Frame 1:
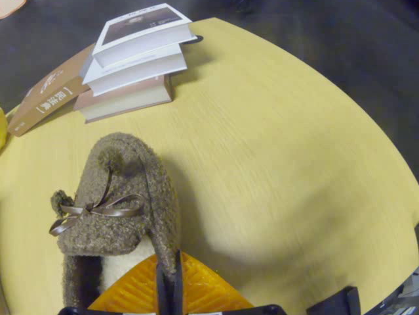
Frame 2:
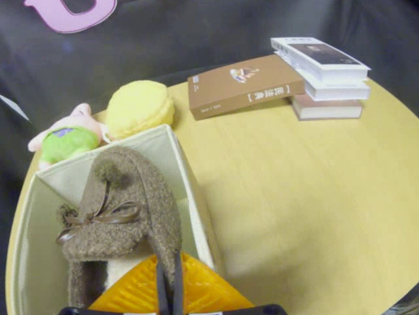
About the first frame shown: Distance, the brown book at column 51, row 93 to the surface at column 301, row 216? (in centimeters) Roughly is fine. 45cm.
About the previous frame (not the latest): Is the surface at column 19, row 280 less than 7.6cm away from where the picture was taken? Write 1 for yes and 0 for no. 0
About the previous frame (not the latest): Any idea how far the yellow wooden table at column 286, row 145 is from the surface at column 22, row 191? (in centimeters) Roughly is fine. 44cm.
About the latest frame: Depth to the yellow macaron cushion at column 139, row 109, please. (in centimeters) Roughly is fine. 41cm.
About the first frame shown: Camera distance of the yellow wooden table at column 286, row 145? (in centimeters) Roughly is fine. 26cm.
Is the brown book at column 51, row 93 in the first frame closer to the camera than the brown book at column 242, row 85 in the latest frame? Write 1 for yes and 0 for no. 1
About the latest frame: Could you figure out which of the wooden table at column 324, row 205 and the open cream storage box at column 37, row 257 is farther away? The wooden table.
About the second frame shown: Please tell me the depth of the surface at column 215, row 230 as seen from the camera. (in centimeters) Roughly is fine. 30cm.
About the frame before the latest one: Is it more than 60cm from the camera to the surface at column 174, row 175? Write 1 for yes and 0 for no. 0
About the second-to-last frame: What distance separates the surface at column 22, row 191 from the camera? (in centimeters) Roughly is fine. 27cm.
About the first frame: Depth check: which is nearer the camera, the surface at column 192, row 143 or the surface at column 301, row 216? The surface at column 301, row 216.
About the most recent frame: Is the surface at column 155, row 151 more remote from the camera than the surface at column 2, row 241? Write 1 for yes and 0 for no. 0
